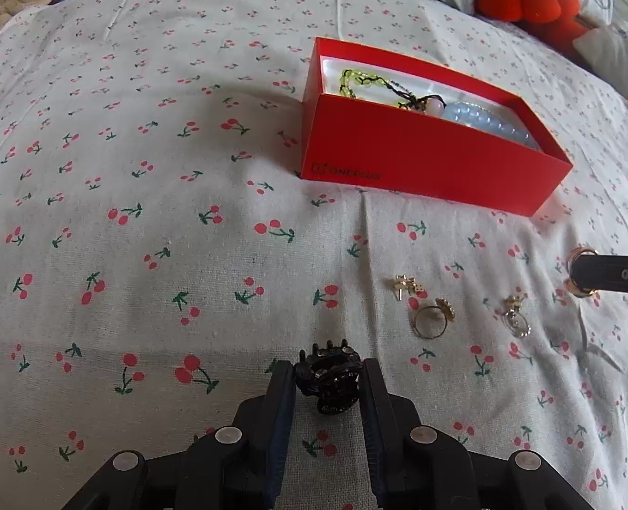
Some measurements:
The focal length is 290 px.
Please report the distance between the lens and the small gold stud located at column 403, row 284. Answer in cm. Roughly is fine.
Close to 16 centimeters.
Please report the distance between the lens and the red box located at column 427, row 160. Answer in cm. Roughly is fine.
Close to 19 centimeters.
Please report the distance between the lens and the flower located at column 431, row 319. Answer in cm. Roughly is fine.
Close to 16 centimeters.
Please report the distance between the lens and the silver earring located at column 517, row 319. Answer in cm. Roughly is fine.
Close to 16 centimeters.
Please report the distance between the lens and point column 200, row 63. Answer in cm. Roughly is fine.
Close to 26 centimeters.
Please report the distance between the lens and point column 82, row 150. Answer in cm. Roughly is fine.
Close to 18 centimeters.
